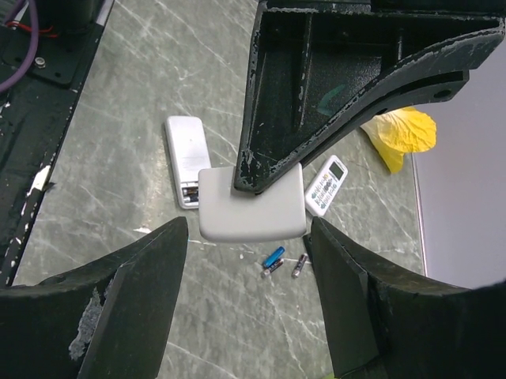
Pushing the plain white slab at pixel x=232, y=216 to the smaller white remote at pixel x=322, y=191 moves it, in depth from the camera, farther
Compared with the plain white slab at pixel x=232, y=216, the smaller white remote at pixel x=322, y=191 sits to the right in the photo.
